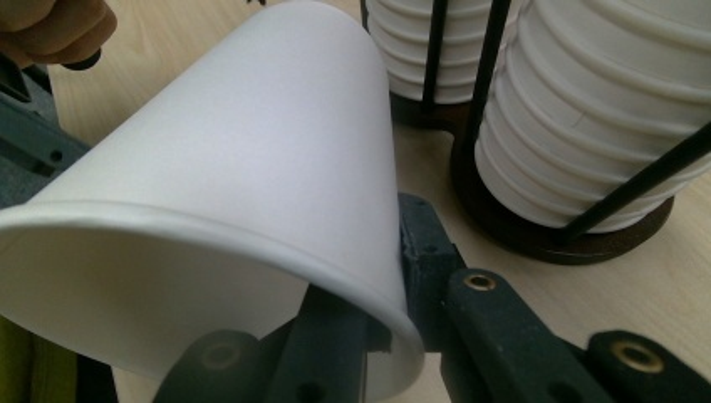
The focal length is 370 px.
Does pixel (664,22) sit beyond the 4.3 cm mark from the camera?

Yep

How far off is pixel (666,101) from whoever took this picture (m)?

Approximately 0.10 m

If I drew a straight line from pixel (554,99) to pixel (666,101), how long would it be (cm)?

Approximately 3 cm

